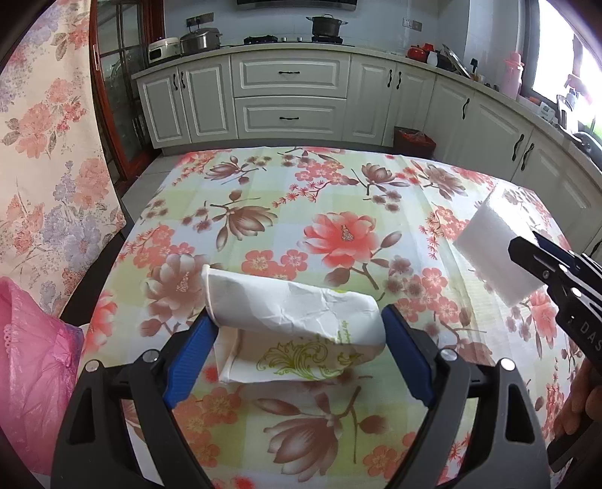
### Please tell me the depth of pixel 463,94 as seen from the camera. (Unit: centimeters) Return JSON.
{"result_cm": 81.4}

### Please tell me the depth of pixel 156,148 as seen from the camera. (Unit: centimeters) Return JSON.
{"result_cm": 152.5}

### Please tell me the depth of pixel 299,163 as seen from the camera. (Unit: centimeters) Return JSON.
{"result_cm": 31.6}

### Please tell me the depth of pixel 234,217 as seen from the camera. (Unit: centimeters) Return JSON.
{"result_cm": 24.6}

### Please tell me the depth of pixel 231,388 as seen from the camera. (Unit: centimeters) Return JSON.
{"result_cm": 13.9}

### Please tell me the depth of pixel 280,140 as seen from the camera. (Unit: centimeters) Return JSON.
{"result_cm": 151.8}

